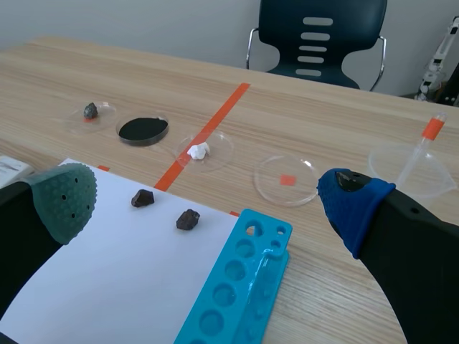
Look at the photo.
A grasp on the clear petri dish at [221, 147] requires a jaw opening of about 9 centimetres.
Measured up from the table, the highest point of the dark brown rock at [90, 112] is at 2 centimetres.
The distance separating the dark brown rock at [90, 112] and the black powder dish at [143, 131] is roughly 11 centimetres.
